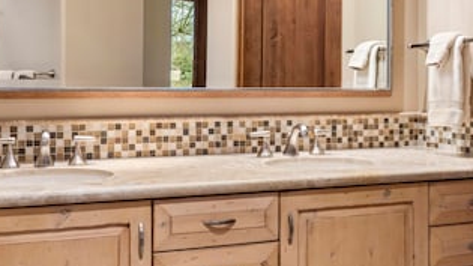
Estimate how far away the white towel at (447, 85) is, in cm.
222.9
